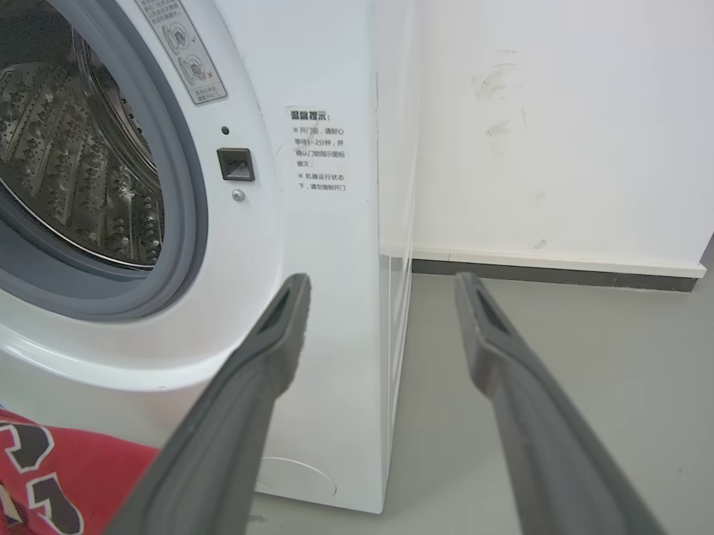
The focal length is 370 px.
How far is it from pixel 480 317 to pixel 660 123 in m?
0.857

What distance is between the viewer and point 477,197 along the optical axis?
0.835 metres

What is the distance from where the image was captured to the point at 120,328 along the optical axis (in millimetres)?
389

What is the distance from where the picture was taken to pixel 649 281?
0.841 meters

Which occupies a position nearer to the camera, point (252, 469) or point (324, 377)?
point (252, 469)

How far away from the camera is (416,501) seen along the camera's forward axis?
0.510 m

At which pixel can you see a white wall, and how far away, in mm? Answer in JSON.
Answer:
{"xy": [571, 112], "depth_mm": 697}

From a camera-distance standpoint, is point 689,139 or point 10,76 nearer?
point 10,76

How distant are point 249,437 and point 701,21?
3.011 ft

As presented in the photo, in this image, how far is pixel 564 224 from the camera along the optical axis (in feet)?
2.686

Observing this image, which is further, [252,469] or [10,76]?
[10,76]

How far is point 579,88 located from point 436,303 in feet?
1.738

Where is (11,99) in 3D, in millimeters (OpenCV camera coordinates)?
(-424, -207, 451)

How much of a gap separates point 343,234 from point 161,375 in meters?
0.292

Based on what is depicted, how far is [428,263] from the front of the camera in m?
0.957

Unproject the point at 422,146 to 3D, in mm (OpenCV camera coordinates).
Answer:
(143, -269, 799)

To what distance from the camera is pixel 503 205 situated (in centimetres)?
83.2

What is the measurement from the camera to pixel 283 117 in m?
0.210
